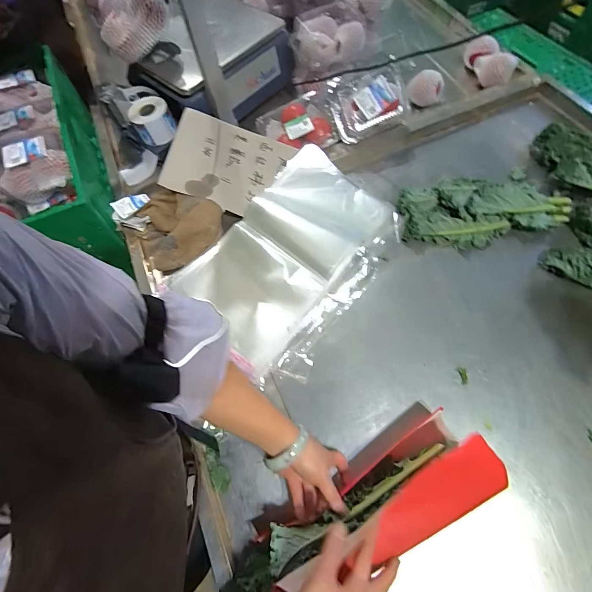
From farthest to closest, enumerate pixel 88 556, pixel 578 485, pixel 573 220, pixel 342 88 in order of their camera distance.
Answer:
pixel 342 88 → pixel 573 220 → pixel 578 485 → pixel 88 556

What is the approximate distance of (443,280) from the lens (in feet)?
2.16

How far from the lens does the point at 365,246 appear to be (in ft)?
2.23

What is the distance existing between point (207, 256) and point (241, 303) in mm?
130

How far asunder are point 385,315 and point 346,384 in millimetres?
156

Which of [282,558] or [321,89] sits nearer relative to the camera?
[282,558]

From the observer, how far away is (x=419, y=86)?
84.0cm

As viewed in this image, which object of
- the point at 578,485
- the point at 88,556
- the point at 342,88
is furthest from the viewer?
the point at 342,88

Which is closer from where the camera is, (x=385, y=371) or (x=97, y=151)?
(x=385, y=371)

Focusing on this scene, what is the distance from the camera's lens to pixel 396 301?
0.65 m

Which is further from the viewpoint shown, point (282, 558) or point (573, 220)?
point (573, 220)

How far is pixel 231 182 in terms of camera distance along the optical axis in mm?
735

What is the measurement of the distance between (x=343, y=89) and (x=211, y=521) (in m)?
0.87

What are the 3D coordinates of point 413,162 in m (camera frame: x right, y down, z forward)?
(0.286, -0.326, 0.812)

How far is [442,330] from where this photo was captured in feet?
2.04

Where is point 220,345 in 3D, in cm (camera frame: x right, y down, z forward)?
(-8.3, 5.5, 36.7)

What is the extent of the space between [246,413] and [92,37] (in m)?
1.46

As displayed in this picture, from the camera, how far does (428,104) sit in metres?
0.86

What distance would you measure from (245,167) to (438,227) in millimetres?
438

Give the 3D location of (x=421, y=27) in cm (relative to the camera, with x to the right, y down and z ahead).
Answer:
(37.1, -79.4, 98.6)

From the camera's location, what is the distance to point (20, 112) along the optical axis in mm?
737

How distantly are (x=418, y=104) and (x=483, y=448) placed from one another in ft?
2.67

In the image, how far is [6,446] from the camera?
175mm
